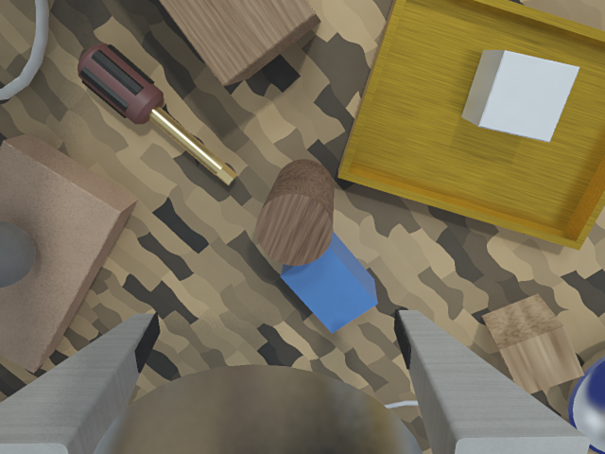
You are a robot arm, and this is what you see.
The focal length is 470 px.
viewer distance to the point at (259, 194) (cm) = 30.3
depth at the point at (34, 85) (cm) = 28.9
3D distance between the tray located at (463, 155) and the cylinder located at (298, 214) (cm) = 11.9
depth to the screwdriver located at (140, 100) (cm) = 26.2
